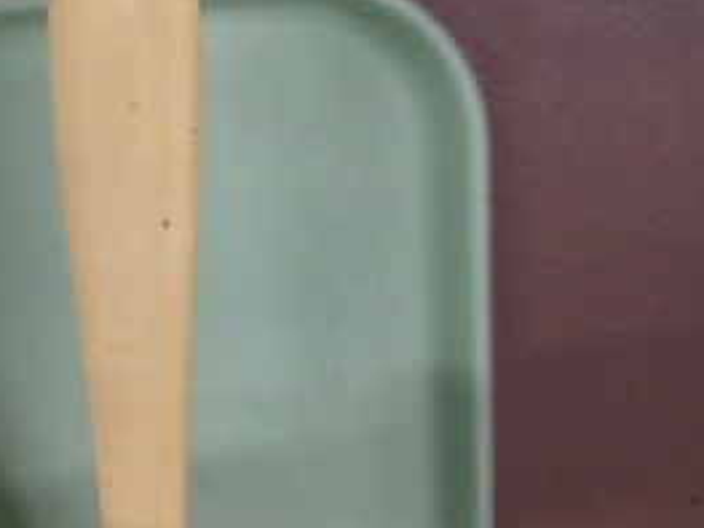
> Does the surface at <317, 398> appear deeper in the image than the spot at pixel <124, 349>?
Yes
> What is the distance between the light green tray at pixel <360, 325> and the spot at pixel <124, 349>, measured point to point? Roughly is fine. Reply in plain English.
About 9 cm.
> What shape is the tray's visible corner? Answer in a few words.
Smoothly rounded
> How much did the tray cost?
I can't tell the tray's price from a photo.
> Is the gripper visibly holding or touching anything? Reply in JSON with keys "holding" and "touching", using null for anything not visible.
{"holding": null, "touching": null}
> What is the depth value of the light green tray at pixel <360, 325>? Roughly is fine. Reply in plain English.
22 cm.
